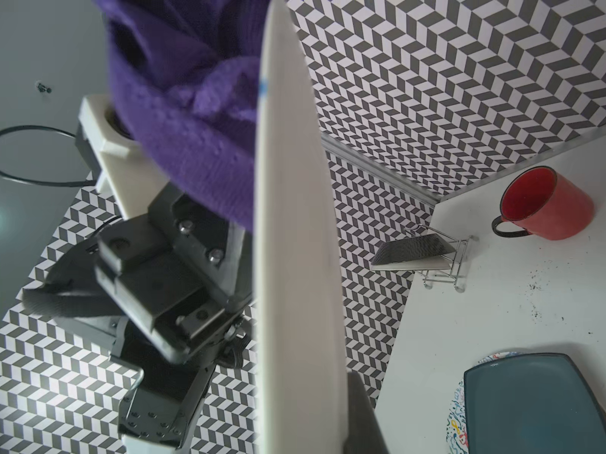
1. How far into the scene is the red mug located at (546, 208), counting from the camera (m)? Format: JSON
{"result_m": 0.353}
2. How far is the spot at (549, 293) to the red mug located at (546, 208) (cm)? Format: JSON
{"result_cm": 12.2}
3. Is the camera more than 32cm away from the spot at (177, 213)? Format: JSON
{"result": false}
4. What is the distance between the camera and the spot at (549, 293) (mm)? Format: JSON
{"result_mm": 370}
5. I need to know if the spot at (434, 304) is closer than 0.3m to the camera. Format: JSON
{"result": false}
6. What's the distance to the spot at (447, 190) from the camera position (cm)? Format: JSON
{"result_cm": 74.1}
